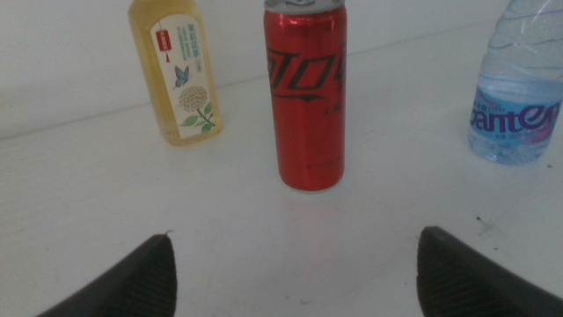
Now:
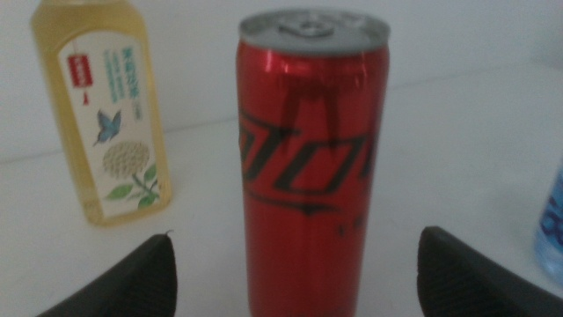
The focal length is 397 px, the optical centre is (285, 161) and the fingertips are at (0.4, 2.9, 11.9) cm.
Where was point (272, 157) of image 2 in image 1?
[286, 70]
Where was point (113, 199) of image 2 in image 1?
[185, 125]
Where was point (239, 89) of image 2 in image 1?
[267, 38]
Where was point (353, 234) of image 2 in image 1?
[334, 114]
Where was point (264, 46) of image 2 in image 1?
[278, 11]
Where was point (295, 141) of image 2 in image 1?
[297, 60]
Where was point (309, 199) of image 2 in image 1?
[307, 93]
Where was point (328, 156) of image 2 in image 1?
[316, 66]
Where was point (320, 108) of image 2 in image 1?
[310, 41]
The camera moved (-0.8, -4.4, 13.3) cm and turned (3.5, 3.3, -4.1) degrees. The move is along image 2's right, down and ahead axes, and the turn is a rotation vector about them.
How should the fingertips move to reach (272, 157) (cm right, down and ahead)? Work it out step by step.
Same point in image 1: (286, 70)
Lens distortion: small
With the camera's turn undone = (286, 70) rotated by (-3.5, -3.3, 4.1) degrees = (269, 95)
Shift in y = 95 - 157 = -62 px
Pixels from centre = 95 - 161 = -66 px
Depth = (focal length × move down - pixels from centre × move ahead) / shift = (397 × (-4.4) - (-66) × 13.3) / (-62) = (-1746.8 - (-877.8)) / (-62) = -869 / (-62) = 14.0 cm
Right of the camera = (x - centre x) × depth / focal length = (272 - 285) × 14.0 / 397 = -0.5 cm
Down from the camera = (y - centre y) × depth / focal length = (157 - 161) × 14.0 / 397 = -0.1 cm
From the fingertips = (right, down, depth) - fingertips = (-0.5, -0.1, 14.0) - (0.4, 2.9, 11.9) = (-0.9, -3.0, 2.1) cm
Between the fingers? no
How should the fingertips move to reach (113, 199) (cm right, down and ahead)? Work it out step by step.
Same point in image 1: (185, 125)
Lens distortion: small
With the camera's turn undone = (185, 125) rotated by (-3.5, -3.3, 4.1) degrees = (163, 141)
Shift in y = 141 - 199 = -58 px
Pixels from centre = 141 - 161 = -20 px
Depth = (focal length × move down - pixels from centre × move ahead) / shift = (397 × (-4.4) - (-20) × 13.3) / (-58) = (-1746.8 - (-266)) / (-58) = -1480.8 / (-58) = 25.5 cm
Right of the camera = (x - centre x) × depth / focal length = (113 - 285) × 25.5 / 397 = -11.0 cm
Down from the camera = (y - centre y) × depth / focal length = (199 - 161) × 25.5 / 397 = 2.4 cm
From the fingertips = (right, down, depth) - fingertips = (-11.0, 2.4, 25.5) - (0.4, 2.9, 11.9) = (-11.4, -0.5, 13.6) cm
Between the fingers? no
